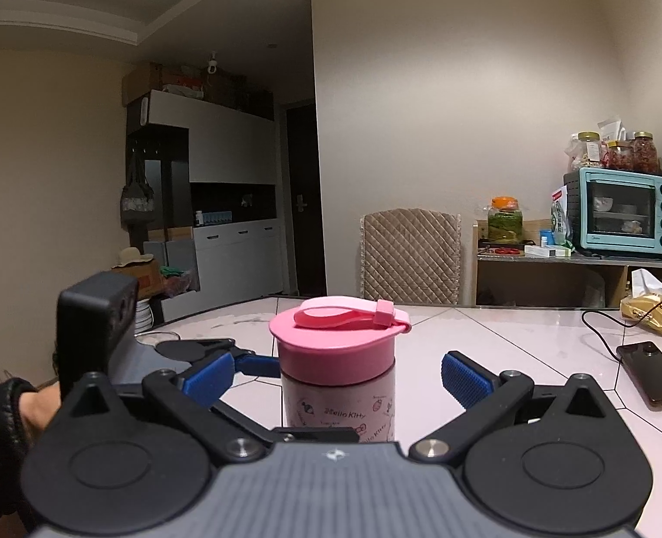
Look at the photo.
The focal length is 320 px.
**Question:** I'd like the distance from the camera to the spot at (x=400, y=233). Answer in m. Roughly is fine.
**Answer:** ~1.3 m

**Question:** I'd like the distance from the camera to the spot at (x=415, y=238). Answer in m. Roughly is fine.
**Answer:** ~1.3 m

**Question:** I'd like the distance from the camera to the spot at (x=584, y=161). Answer in m. Roughly is fine.
**Answer:** ~0.8 m

**Question:** I'd like the distance from the camera to the spot at (x=518, y=217). Answer in m. Roughly is fine.
**Answer:** ~1.1 m

**Question:** I'd like the distance from the camera to the spot at (x=496, y=362). Answer in m. Roughly is fine.
**Answer:** ~0.4 m

**Question:** I'd like the distance from the camera to the spot at (x=263, y=179). Answer in m. Roughly is fine.
**Answer:** ~3.0 m

